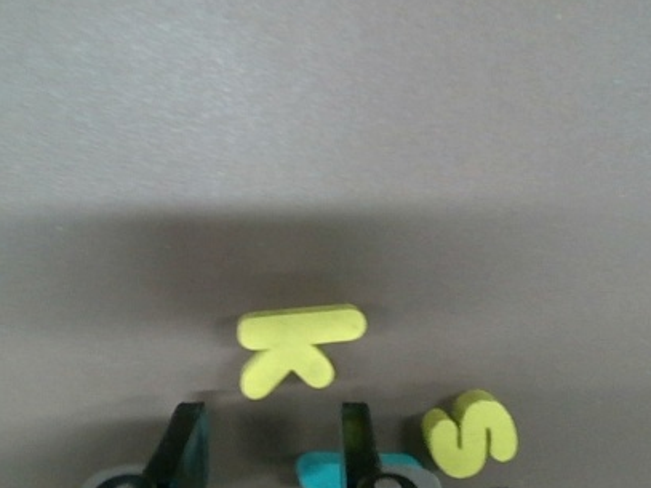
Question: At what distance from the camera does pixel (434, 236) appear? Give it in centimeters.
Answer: It's about 17.6cm away.

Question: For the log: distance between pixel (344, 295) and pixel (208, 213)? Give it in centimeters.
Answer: Best guess: 4.4cm.

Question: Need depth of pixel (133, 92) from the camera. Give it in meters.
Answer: It's 0.159m away.

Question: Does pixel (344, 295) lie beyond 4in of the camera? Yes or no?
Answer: Yes

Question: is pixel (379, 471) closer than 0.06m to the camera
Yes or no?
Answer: No

